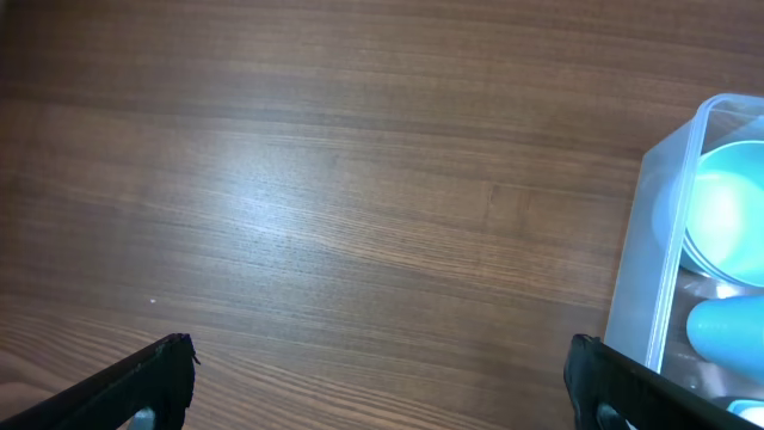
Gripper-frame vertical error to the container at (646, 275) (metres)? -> You'd move 0.110 metres down.
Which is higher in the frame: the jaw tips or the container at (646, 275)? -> The container at (646, 275) is higher in the frame.
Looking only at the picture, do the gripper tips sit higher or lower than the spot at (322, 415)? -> In the picture, the gripper tips appear higher than the spot at (322, 415).
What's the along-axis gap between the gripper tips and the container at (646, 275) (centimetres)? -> Estimated 19.1 centimetres.
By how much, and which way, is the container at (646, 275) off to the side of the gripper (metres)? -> I'd say 0.216 metres to the right.
